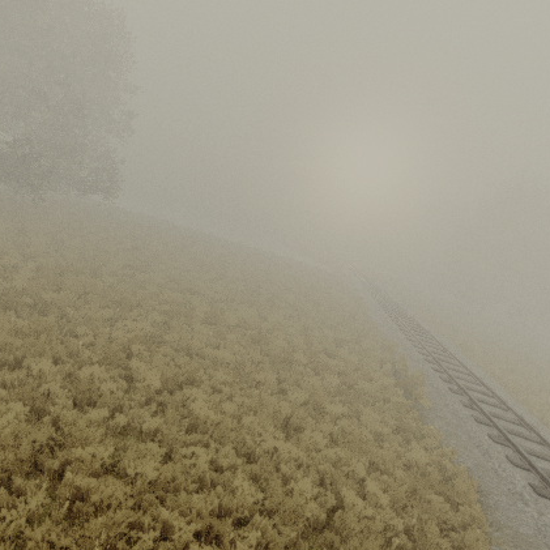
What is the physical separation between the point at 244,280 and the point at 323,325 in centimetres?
719

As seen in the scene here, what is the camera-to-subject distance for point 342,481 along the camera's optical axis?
7902mm

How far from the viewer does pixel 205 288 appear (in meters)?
21.0

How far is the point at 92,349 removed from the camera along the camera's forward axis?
10.4 metres

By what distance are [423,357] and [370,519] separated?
13697mm

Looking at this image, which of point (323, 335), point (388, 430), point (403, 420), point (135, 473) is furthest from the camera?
point (323, 335)

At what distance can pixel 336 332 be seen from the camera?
2034cm

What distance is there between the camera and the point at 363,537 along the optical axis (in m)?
7.06

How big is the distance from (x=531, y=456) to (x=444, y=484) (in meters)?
3.87

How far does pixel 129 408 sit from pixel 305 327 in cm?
1145

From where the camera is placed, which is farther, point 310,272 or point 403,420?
point 310,272

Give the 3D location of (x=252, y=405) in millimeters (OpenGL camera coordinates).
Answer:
(-581, -3261, -10230)

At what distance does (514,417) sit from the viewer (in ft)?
50.9

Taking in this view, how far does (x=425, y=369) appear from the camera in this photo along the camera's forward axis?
1845cm

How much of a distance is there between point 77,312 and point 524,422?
15.1m

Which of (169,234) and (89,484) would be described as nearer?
(89,484)

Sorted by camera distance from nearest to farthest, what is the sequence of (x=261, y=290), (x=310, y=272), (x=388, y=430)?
(x=388, y=430) → (x=261, y=290) → (x=310, y=272)

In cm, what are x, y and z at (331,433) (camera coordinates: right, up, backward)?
(140, -408, -1075)

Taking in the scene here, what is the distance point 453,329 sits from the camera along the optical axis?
34.7m

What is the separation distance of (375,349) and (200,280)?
31.3ft
